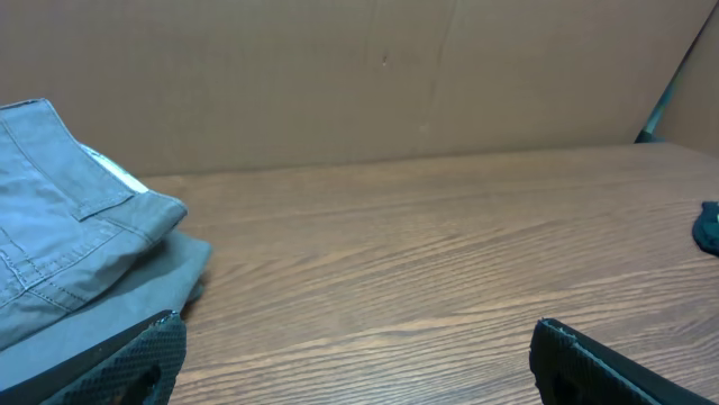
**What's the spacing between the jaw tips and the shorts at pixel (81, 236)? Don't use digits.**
twenty-five centimetres

